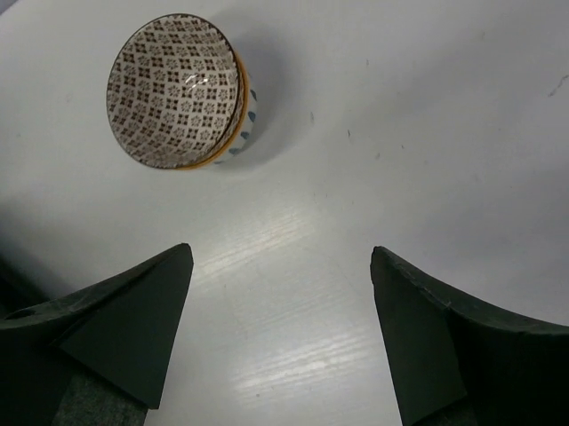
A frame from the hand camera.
1. Who's closer to the camera, point (148,380) or the white table at (400,133)?
Point (148,380), I think.
2. I need to know which is nearer the camera, point (335,37) or point (77,114).
I'd say point (335,37).
3. Measure the straight-line distance from the round brown-lattice ceramic bowl at (173,89) to the white table at (400,133).
Best guess: 19.9 centimeters.
4. Depth-wise, the round brown-lattice ceramic bowl at (173,89) or point (452,225): which comes first?
Point (452,225) is closest.
5. Please tell me the depth of point (379,168) as seen from the camera.
28.2 centimeters from the camera.
